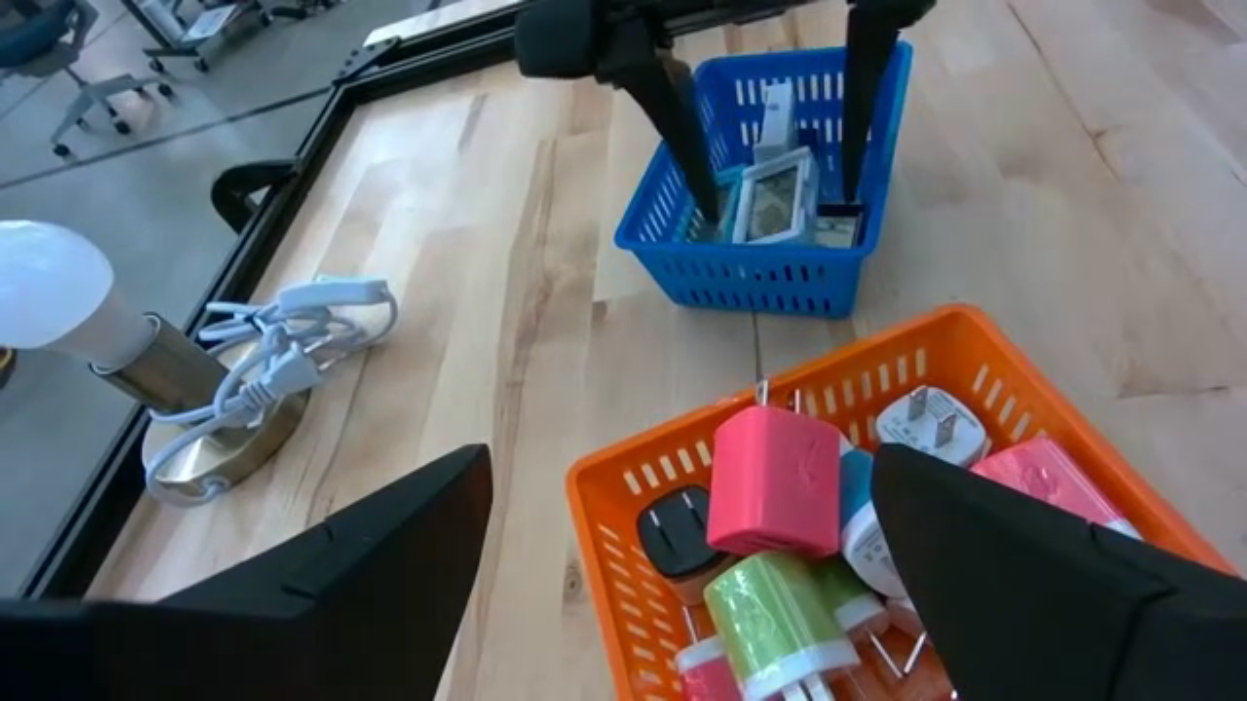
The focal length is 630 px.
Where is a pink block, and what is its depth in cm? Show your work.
Location: (774, 478)
Opposite edges: (773, 549), (779, 407)
Span in pixels = √((779 − 773)² + (549 − 407)²) = 142 px
Real span ≈ 4.1 cm
Distance = focal length × real span / span in pixels = 630 × 4.1 / 142 = 18.2 cm
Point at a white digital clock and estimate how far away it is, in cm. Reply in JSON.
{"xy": [774, 195], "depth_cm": 29.4}
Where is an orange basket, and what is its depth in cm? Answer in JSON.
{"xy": [916, 370], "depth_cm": 22.5}
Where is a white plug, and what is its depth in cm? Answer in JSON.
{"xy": [932, 423], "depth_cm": 20.8}
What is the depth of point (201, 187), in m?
2.78
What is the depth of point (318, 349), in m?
0.36
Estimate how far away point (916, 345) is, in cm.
21.8
